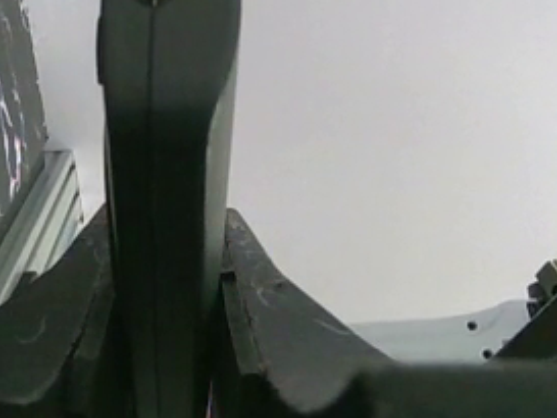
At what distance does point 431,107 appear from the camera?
785 millimetres

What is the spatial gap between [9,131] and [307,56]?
0.302 metres

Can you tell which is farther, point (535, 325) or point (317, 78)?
point (317, 78)

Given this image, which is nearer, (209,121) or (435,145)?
(209,121)

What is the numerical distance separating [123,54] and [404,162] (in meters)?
0.749

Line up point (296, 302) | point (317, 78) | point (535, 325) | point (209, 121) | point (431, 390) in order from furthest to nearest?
1. point (317, 78)
2. point (535, 325)
3. point (296, 302)
4. point (209, 121)
5. point (431, 390)

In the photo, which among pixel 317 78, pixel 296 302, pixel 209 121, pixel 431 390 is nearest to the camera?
pixel 431 390

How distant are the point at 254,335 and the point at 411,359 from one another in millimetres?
409

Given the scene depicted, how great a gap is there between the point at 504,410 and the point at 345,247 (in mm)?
819

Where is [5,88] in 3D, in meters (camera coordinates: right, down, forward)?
(-0.204, -0.089, 0.571)

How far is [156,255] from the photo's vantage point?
8.7cm

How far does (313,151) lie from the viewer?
79.9 centimetres

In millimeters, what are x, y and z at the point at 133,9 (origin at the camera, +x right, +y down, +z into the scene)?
(-14, -19, 75)

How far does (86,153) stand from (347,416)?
2.541 feet

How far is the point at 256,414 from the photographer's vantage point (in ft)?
0.227

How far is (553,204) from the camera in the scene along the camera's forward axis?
0.840 metres

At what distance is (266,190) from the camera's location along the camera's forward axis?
815 mm

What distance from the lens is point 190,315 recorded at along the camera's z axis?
9.5cm

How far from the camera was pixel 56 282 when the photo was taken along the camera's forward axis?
102 mm

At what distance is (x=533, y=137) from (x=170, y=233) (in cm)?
76.8

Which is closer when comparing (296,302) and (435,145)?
(296,302)

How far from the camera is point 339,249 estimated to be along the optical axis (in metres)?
0.851

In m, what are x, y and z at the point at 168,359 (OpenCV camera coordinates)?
(-0.014, 0.019, 0.100)
